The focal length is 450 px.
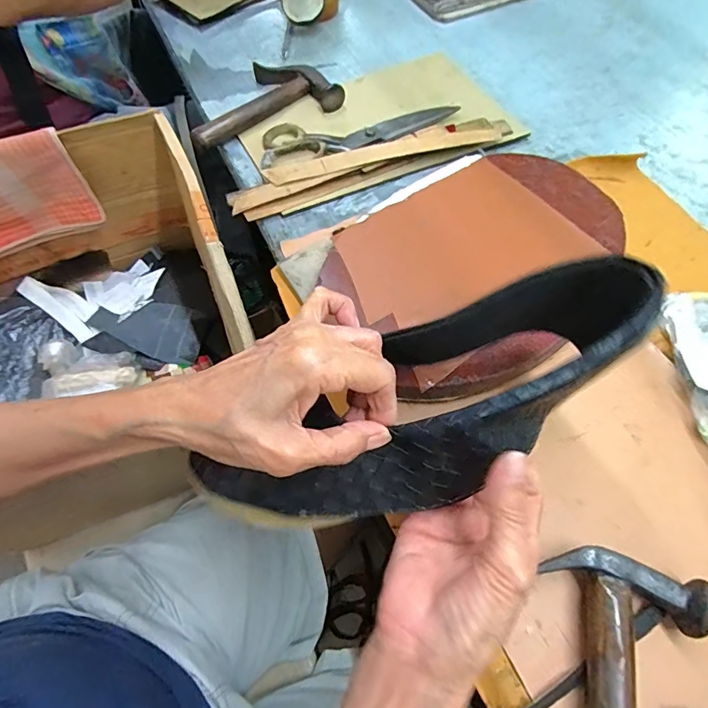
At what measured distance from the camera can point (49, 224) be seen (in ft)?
1.793

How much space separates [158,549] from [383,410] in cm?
31.9

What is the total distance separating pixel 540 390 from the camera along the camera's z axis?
8.59 inches

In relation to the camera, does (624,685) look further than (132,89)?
No

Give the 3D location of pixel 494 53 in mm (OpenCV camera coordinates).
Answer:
(190, -404, 602)

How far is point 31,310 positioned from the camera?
57.0 centimetres

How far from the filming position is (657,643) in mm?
274

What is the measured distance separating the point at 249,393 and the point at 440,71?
53.8 centimetres

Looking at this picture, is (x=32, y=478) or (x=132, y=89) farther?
(x=132, y=89)

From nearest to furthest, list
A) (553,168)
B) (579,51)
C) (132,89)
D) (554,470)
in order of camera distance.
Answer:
(554,470)
(553,168)
(579,51)
(132,89)

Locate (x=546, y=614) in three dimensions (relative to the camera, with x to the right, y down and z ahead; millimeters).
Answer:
(120, 163, 279)

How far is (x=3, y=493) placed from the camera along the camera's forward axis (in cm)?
24.2

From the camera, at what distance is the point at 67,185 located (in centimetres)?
51.6

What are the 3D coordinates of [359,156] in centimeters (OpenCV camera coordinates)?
(0.6, -20.7, 46.7)

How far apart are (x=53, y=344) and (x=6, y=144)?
217 millimetres

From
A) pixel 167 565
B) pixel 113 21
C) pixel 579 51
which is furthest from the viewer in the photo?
pixel 113 21

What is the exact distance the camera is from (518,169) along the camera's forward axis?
442mm

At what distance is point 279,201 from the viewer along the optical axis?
449 mm

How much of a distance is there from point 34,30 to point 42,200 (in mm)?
255

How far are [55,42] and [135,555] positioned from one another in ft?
2.219

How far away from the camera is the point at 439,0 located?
0.626 m

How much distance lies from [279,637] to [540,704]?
267 mm
